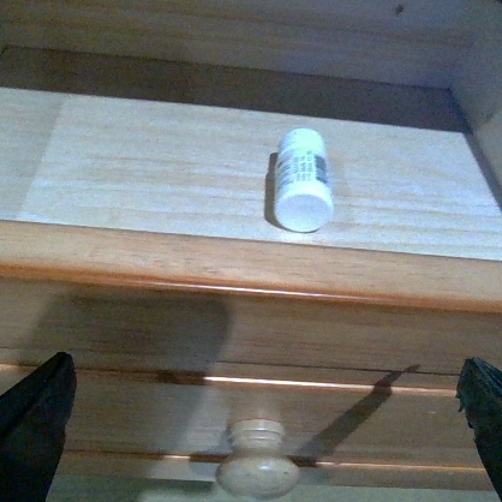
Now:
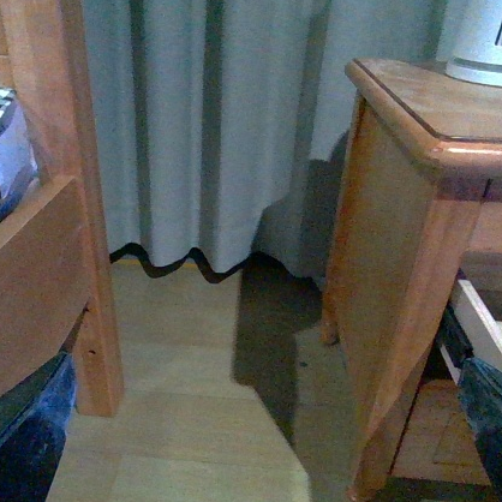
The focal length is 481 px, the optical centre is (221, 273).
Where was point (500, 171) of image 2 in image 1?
out of view
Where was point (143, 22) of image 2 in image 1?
out of view
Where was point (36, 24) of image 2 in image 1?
out of view
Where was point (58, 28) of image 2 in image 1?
out of view
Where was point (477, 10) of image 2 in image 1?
out of view
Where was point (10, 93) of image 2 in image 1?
out of view
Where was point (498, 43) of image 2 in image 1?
out of view
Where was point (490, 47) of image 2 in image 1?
out of view
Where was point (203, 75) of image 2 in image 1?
out of view
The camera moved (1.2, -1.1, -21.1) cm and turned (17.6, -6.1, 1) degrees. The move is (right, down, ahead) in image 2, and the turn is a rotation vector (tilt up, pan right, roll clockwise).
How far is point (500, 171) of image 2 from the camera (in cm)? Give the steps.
Same point in image 1: out of view, so can't triangulate
Depth ≈ 33.7 cm
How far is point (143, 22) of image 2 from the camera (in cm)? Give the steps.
Same point in image 1: out of view, so can't triangulate
Depth ≈ 78.5 cm
